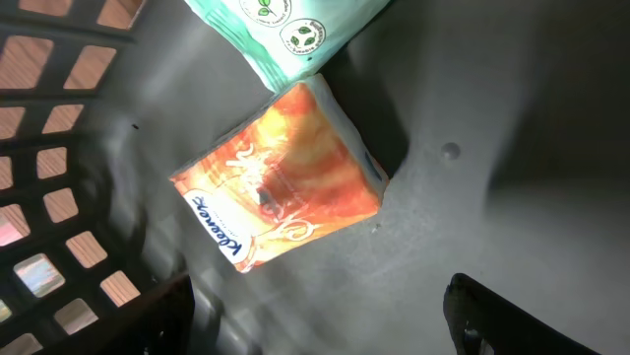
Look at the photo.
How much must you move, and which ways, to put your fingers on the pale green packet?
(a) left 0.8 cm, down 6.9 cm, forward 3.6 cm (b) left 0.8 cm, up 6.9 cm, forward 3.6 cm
b

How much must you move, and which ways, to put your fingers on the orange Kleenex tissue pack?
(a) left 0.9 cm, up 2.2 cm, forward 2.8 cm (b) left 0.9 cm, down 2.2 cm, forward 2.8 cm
a

